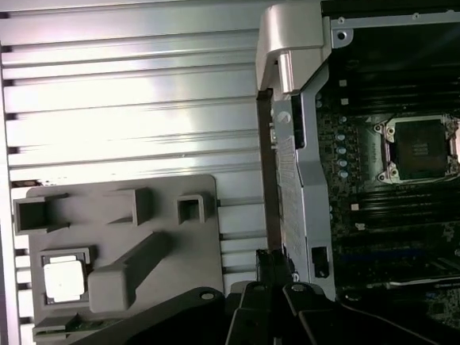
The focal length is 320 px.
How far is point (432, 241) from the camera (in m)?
0.35
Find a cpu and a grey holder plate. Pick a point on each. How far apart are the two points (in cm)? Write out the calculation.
Cpu: at (64, 279), depth ~ 34.3 cm
Grey holder plate: at (199, 235), depth ~ 36.2 cm
Gap across the image ~ 15.3 cm
Depth gap = 36.2 - 34.3 = 1.9 cm
Straight-line distance = sqrt(gap across the image**2 + depth gap**2) = sqrt(15.3**2 + 1.9**2) = 15.4 cm
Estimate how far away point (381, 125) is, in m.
0.35
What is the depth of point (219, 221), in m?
0.37
